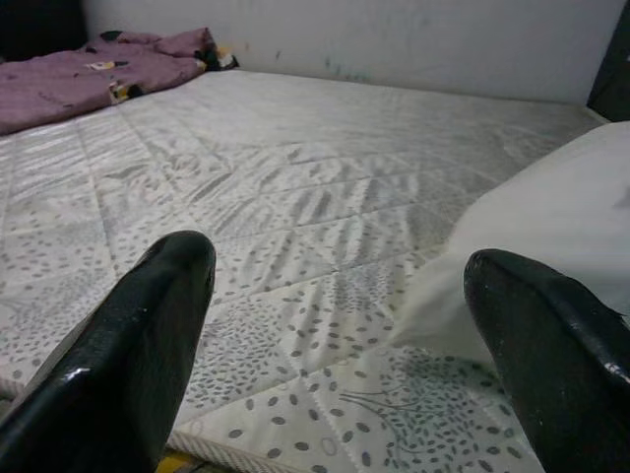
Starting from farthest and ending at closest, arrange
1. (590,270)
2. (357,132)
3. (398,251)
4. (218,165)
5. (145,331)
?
(357,132)
(218,165)
(398,251)
(590,270)
(145,331)

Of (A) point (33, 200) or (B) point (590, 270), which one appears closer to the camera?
(B) point (590, 270)

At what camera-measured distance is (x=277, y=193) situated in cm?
55.1

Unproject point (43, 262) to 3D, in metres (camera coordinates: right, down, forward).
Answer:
(-0.263, 0.026, 0.386)

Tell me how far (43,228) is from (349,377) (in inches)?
14.77

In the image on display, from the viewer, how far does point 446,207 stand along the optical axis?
55.2 centimetres

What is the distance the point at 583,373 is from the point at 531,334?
0.046 ft

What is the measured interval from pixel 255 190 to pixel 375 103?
0.665 m

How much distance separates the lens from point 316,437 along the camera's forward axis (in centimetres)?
24.5

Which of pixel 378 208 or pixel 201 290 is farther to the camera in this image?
pixel 378 208

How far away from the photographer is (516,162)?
2.467 ft

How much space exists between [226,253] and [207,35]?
1.171m

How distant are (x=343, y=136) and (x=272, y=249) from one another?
446mm

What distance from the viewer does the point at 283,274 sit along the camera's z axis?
389 millimetres

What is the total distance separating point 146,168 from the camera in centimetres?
60.4

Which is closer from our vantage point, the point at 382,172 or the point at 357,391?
the point at 357,391

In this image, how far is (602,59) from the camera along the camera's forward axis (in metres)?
1.157

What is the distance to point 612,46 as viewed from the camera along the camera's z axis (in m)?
1.110

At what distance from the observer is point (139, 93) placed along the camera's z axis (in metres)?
1.020

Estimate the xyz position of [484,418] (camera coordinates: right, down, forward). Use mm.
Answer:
(111, 120, 263)

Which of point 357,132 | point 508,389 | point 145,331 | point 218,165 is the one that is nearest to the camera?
point 145,331

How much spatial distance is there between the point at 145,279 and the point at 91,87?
106.1 cm

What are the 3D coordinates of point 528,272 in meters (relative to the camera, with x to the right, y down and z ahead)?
(0.043, 0.007, 0.081)
